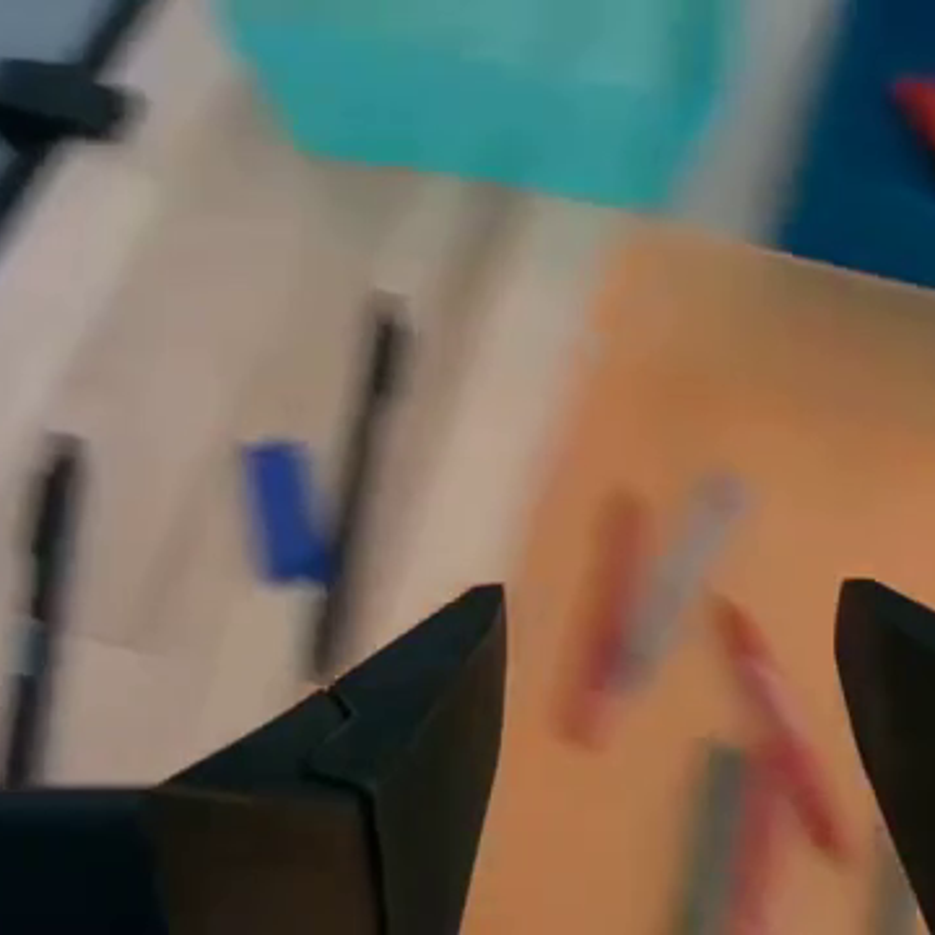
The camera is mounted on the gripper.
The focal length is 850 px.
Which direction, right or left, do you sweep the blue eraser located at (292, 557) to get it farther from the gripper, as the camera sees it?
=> left
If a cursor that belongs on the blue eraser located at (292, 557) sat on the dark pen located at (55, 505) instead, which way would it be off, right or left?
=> left
